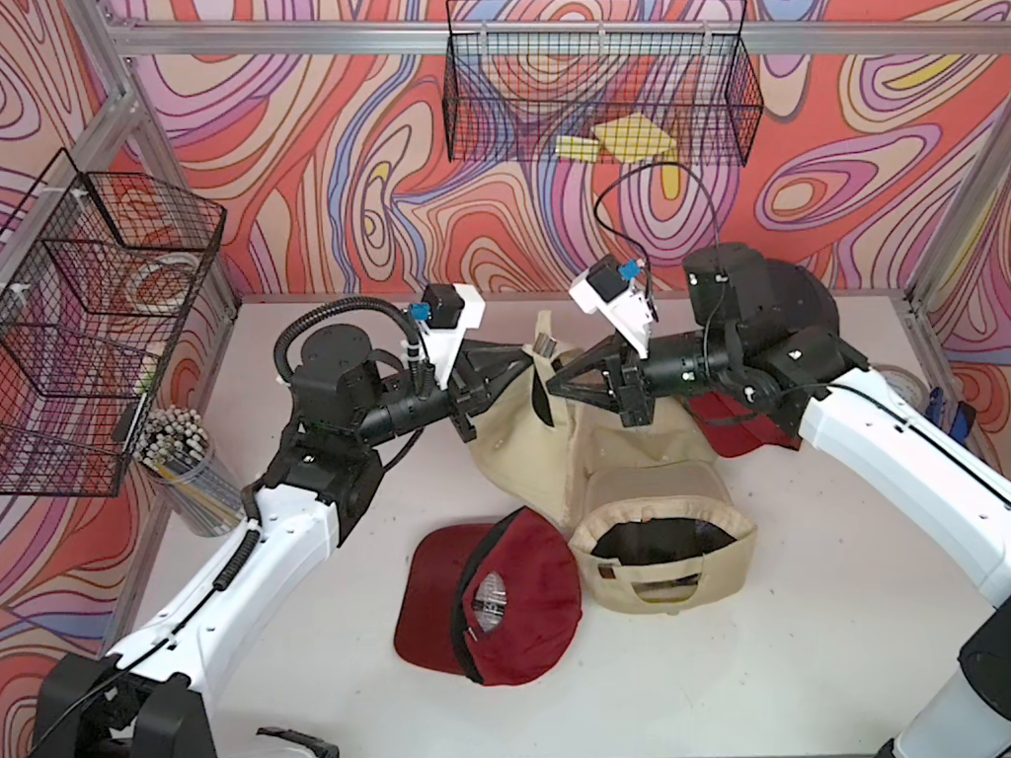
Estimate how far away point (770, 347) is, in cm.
59.0
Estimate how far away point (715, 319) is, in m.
0.618
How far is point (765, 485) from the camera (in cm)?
99.9
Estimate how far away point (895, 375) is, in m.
1.084
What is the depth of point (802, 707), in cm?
82.9
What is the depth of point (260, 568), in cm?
50.5
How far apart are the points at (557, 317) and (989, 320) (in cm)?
79.0
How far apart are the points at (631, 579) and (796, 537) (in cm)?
29.2
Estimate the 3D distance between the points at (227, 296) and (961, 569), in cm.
113.2
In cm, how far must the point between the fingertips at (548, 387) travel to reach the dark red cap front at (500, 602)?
32.8
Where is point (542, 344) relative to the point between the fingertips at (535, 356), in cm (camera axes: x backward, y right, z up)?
1.4, 0.7, 1.1
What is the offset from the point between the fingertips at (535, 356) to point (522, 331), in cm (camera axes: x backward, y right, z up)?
1.9, -1.2, 2.4
